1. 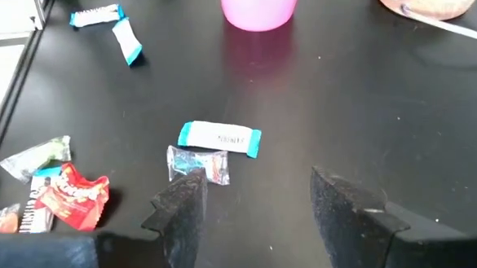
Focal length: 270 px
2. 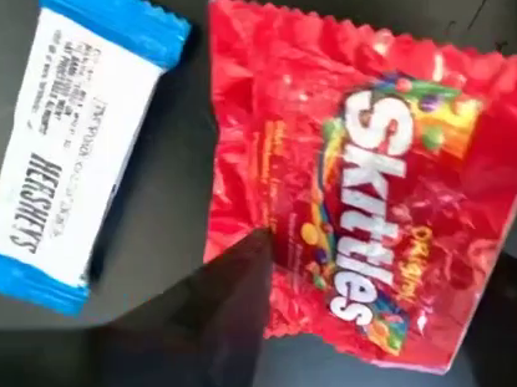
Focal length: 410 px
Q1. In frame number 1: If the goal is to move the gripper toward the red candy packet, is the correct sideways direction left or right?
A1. left

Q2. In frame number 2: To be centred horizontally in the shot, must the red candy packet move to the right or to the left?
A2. left

